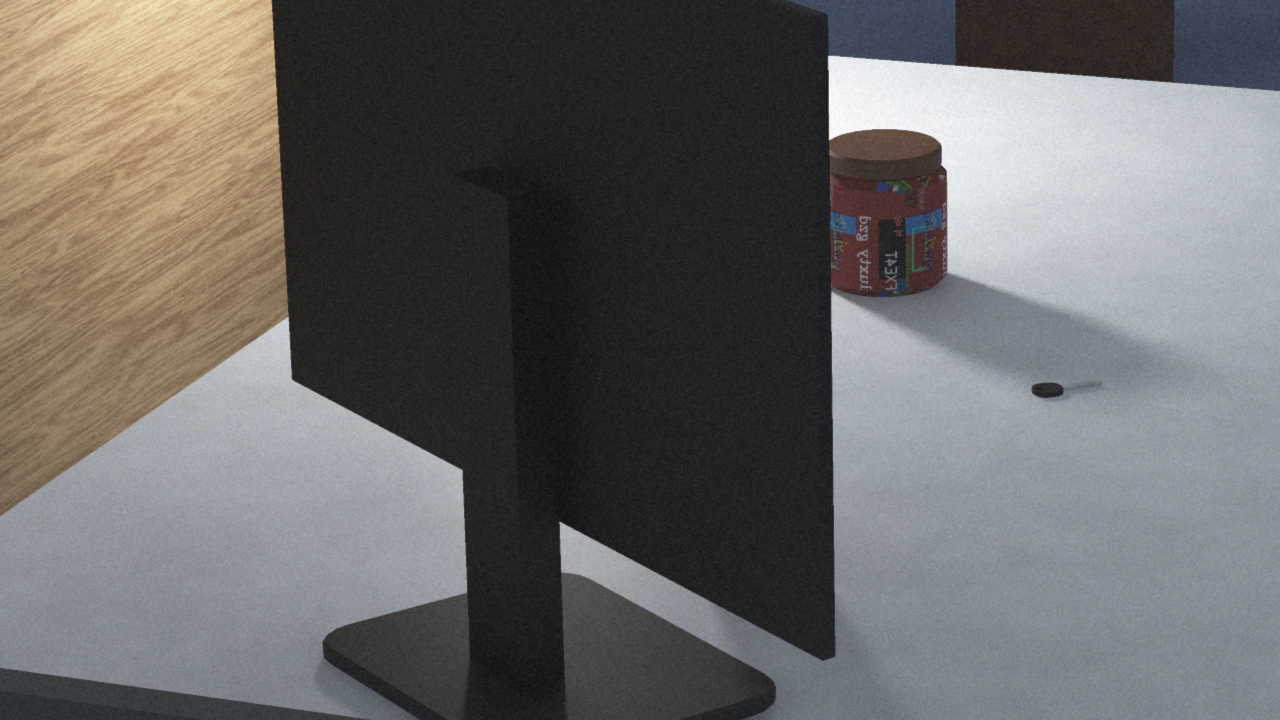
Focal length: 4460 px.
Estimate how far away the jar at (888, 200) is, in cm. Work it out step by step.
Physical span ≈ 11.6 cm
Opposite edges: (888, 129), (888, 296)
Apparent span = 296 − 129 = 167 px
Distance from the camera = focal length × physical span / apparent span = 4460 × 11.6 / 167 = 309.8 cm
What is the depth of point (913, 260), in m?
2.97
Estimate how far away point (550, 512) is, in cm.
232.3
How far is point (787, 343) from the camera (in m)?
2.12
